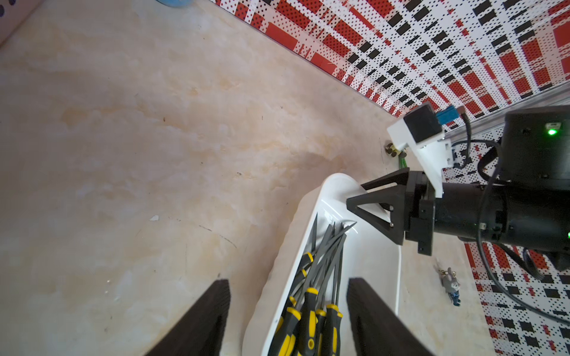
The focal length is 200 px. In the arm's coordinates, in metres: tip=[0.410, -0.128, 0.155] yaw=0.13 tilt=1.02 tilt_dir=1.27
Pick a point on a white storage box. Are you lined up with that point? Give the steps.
White storage box: at (373, 255)
Where the gripper would land if lowered straight down: (209, 279)
Error right in the picture ≈ 0.231 m
Error up in the picture ≈ 0.027 m
Picture right, in the arm's axes = (cos(yaw), sin(yaw)) = (cos(0.13), sin(0.13)) = (0.992, 0.130)
Picture up, in the arm's axes = (-sin(yaw), cos(yaw)) = (-0.130, 0.992)
Move = error right × picture right + error up × picture up = 0.231 × (0.992, 0.130) + 0.027 × (-0.130, 0.992) = (0.226, 0.057) m
New position = tip + move = (0.410, -0.128) + (0.226, 0.057) = (0.636, -0.071) m
Length of the move = √(0.226² + 0.057²) = 0.233 m
Lined up (within 0.02 m)? 0.233 ≥ 0.02, so no
